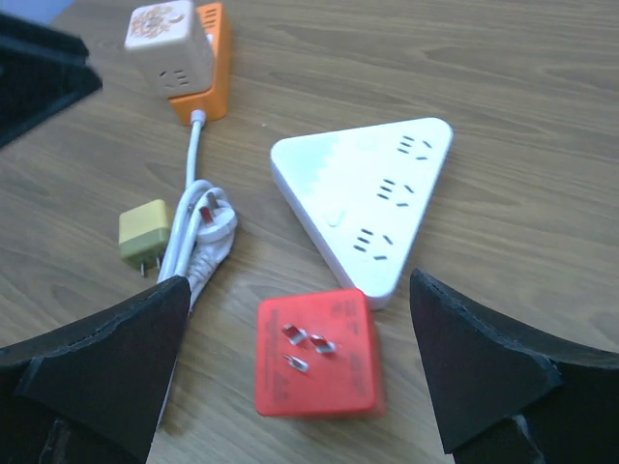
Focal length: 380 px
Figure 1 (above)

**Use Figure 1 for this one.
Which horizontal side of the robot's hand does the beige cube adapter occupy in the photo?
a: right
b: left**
b

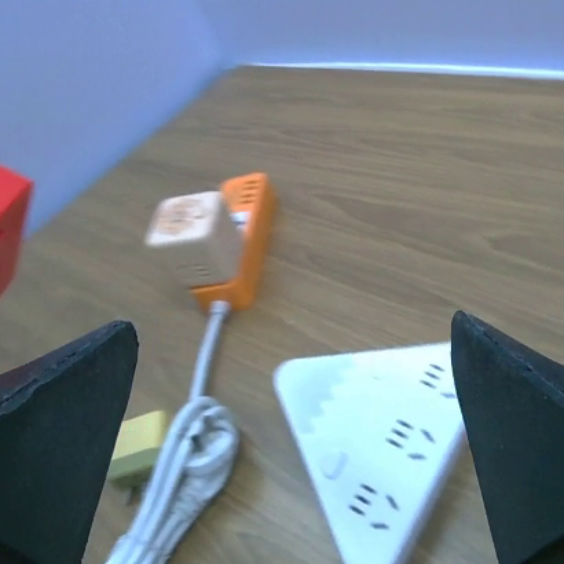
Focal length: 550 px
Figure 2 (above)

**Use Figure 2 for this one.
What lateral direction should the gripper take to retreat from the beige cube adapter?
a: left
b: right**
b

